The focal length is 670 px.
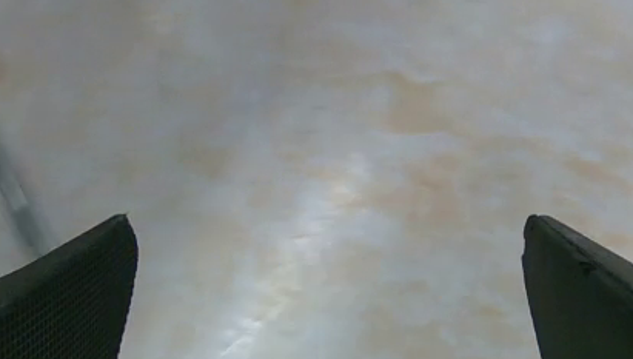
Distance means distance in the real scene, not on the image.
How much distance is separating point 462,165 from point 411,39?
6.9cm

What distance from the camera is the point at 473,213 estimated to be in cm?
33.8

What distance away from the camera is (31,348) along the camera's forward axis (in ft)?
0.321

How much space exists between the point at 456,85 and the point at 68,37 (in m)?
0.174

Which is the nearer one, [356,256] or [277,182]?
[277,182]

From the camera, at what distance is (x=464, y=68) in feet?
1.034

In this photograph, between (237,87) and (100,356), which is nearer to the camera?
(100,356)

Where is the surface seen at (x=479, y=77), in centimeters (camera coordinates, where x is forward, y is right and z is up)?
(31.9, 7.9, 4.9)

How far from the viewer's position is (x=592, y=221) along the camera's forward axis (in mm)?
361

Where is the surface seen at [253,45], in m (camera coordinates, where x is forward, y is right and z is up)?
(0.284, -0.027, 0.058)

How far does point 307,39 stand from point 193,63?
0.166ft

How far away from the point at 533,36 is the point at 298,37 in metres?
0.120

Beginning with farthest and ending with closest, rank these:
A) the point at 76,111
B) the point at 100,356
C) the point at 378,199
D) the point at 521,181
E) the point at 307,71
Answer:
1. the point at 521,181
2. the point at 378,199
3. the point at 307,71
4. the point at 76,111
5. the point at 100,356

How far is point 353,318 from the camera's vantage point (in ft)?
1.092

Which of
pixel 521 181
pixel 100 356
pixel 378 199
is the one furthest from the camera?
pixel 521 181

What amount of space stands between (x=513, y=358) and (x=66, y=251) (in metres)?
0.304

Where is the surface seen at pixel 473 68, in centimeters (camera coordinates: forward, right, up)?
(31.6, 7.6, 5.3)

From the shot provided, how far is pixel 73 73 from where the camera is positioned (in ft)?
0.872

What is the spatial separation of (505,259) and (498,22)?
12.4 cm

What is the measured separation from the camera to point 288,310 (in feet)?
1.054

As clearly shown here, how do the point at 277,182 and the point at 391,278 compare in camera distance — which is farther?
the point at 391,278

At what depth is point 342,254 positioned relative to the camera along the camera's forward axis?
0.322 metres

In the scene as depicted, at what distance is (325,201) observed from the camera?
12.30 inches
